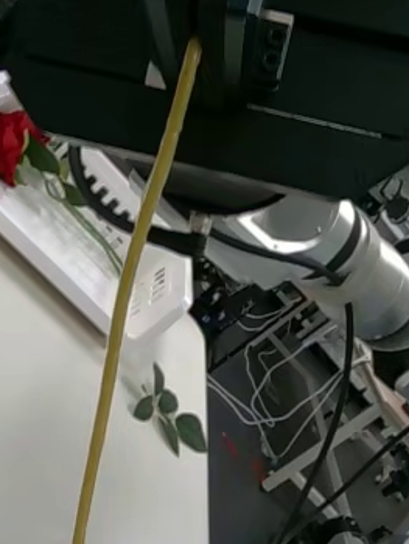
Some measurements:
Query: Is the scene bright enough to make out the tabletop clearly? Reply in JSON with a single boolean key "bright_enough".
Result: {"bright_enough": true}
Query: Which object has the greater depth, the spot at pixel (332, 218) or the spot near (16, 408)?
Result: the spot near (16, 408)
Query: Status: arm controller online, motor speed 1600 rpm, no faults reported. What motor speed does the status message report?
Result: The reported motor speed is 1600 rpm.
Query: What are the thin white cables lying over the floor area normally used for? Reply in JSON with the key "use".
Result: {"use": "carrying power or data between devices"}
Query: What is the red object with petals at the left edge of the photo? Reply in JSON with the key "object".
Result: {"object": "flower"}
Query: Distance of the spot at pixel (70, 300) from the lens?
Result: 0.74 m
